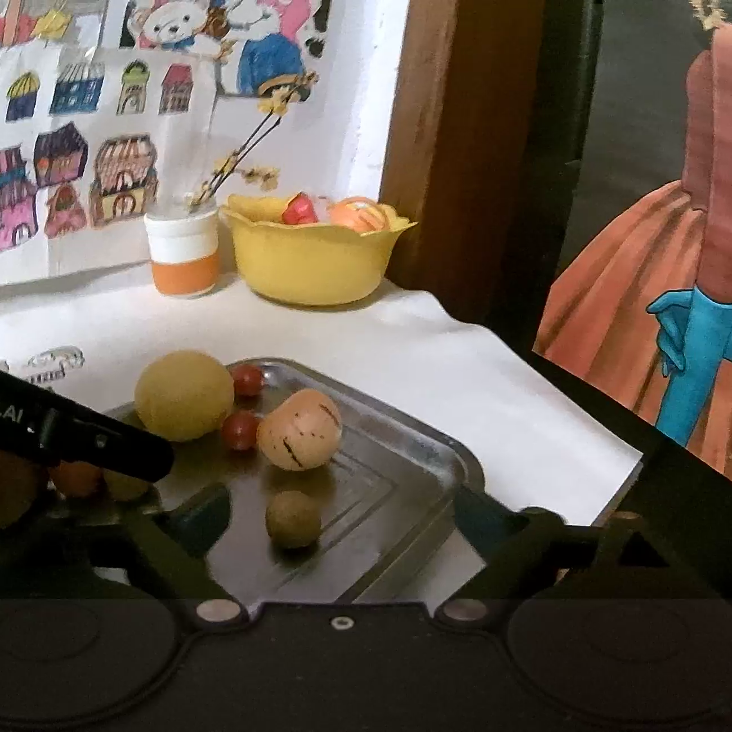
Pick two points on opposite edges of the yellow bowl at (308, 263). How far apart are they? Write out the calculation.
Actual span ≈ 16.2 cm
Edges: (234, 247), (389, 258)
Span in pixels = sqrt((389 - 234)^2 + (258 - 247)^2) = 155 px
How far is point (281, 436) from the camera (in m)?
0.213
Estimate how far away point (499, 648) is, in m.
0.046
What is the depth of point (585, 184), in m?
0.486
